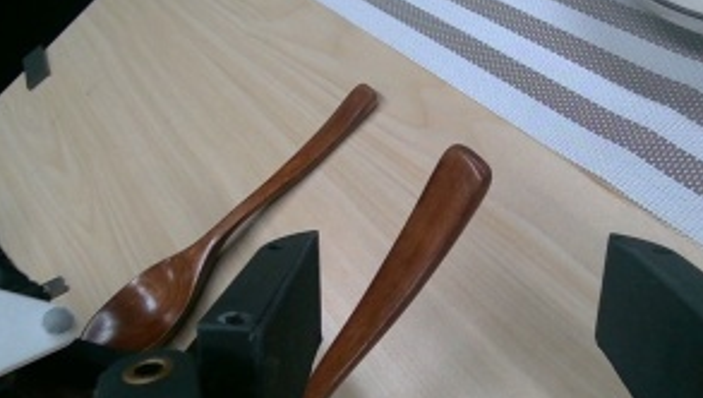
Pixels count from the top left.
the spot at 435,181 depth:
0.134 meters
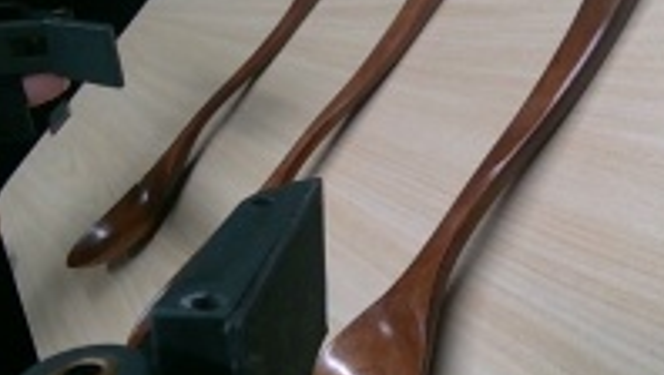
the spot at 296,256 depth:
0.091 meters
